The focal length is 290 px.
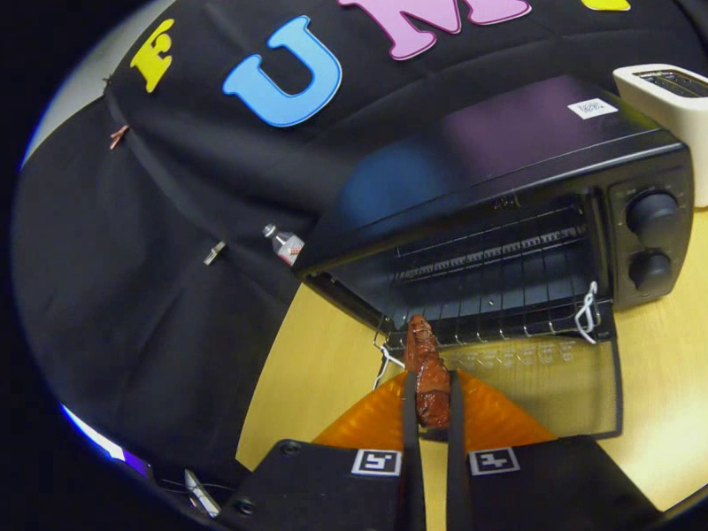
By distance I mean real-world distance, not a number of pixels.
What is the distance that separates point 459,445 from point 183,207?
3.715 ft

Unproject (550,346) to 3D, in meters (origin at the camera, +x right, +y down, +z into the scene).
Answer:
(0.189, 0.097, 0.231)

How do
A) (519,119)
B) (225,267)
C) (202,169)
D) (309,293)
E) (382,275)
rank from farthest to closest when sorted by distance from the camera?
(225,267)
(202,169)
(309,293)
(382,275)
(519,119)

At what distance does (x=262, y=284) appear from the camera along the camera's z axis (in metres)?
1.049

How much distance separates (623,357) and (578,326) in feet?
0.250

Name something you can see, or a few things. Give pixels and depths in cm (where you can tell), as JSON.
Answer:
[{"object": "orange plate", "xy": [492, 413], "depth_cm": 8.6}, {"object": "white toaster", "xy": [696, 130]}, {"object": "black cloth wall", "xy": [147, 263]}, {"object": "wire rack", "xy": [492, 280]}, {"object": "pale yellow wooden table", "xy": [704, 351]}, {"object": "small bottle", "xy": [284, 243], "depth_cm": 60.1}]

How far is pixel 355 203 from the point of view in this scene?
0.930ft

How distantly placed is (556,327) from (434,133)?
259 millimetres

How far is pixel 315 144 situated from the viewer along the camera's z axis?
2.343 feet

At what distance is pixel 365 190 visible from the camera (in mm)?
289

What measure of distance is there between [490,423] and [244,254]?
3.335ft

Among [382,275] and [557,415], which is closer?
[557,415]

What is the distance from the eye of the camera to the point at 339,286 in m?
0.306

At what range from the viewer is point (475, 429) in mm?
79

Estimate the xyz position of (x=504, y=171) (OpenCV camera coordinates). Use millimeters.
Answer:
(90, -68, 153)

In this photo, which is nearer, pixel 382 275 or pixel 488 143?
pixel 488 143

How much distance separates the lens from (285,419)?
1.521 feet

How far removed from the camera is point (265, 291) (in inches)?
42.27
